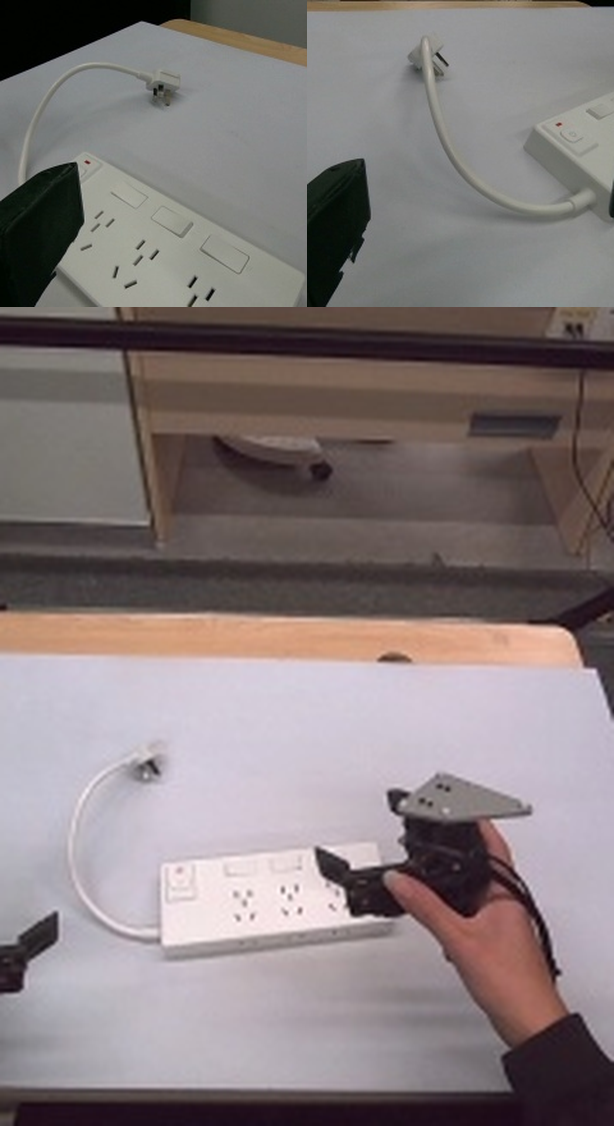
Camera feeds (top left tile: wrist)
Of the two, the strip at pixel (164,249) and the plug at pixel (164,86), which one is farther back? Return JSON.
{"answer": "plug"}
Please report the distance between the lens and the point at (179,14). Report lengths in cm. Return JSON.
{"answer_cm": 152.3}
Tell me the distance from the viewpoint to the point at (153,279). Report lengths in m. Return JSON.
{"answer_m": 0.173}
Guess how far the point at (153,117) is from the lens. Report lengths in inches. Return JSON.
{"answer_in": 13.3}
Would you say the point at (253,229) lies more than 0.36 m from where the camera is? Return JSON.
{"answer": false}
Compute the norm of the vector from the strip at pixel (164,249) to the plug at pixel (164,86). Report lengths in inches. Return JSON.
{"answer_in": 8.5}
